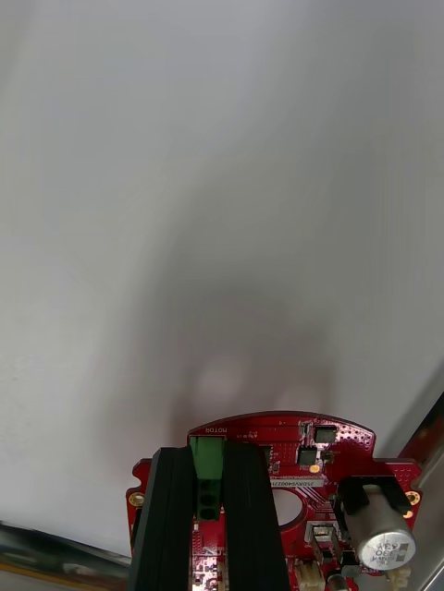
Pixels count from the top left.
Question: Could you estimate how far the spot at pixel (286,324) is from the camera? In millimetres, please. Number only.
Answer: 130

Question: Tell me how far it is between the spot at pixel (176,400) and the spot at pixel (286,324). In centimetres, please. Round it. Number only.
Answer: 5

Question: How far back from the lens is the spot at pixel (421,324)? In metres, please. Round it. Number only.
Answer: 0.14

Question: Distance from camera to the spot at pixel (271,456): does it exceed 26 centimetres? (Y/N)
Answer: N.

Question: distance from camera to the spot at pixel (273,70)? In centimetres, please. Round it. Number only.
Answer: 11

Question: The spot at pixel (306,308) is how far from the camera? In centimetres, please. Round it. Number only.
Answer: 13

